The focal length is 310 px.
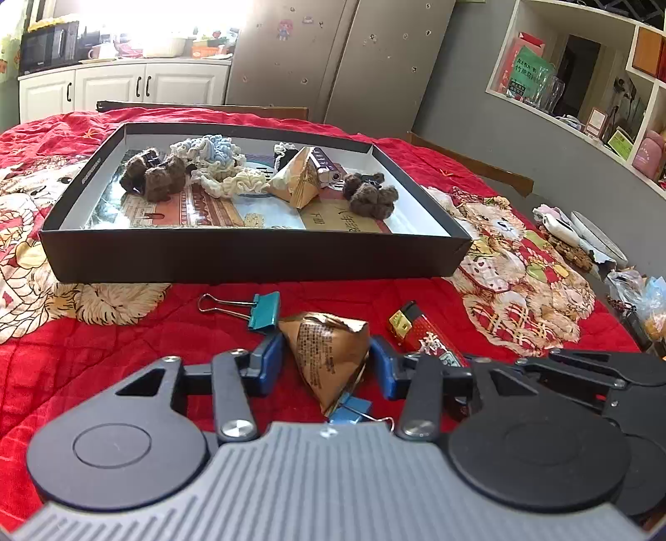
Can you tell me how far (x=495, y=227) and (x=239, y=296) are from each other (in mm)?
361

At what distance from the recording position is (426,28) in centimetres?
110.5

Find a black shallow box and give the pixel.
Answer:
(250,258)

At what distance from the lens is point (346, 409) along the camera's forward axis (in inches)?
5.33

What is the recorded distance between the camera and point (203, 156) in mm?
238

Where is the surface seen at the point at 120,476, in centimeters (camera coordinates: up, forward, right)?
(-4.0, 3.7, -3.9)

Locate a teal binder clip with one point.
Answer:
[262,312]

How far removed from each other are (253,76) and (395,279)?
123.9cm

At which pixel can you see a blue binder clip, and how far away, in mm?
(350, 410), 135 mm

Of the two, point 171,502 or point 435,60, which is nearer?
point 171,502

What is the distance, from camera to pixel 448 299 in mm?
239

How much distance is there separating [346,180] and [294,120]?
0.916ft

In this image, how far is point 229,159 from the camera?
0.264m

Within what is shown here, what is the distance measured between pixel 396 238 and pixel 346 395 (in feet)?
0.380

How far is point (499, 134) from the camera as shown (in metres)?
1.041

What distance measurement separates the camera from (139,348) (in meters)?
0.138

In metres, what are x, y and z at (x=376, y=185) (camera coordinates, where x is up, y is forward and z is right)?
(0.077, 0.293, 0.046)

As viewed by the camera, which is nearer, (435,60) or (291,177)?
(291,177)

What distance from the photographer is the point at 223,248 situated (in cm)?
17.5

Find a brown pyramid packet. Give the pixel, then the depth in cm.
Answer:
(329,358), 12.9 cm

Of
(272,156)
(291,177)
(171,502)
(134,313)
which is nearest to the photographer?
(171,502)
